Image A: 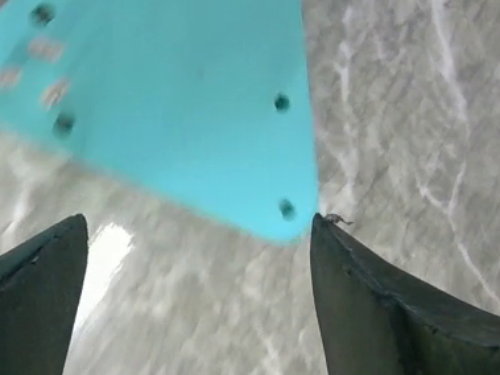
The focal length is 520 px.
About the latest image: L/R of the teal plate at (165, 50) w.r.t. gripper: left
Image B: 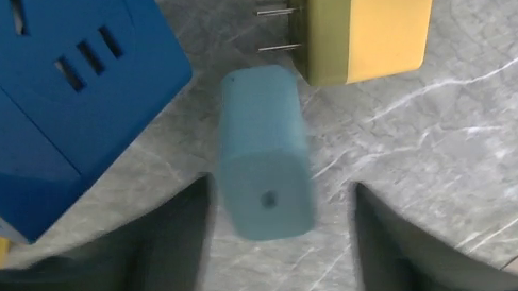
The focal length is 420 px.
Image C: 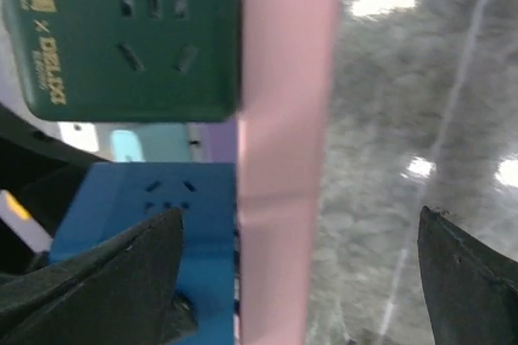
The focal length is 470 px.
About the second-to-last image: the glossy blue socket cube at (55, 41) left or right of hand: left
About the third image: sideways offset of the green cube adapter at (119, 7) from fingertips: 0.042 metres to the left
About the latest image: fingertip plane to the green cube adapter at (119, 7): 0.019 metres
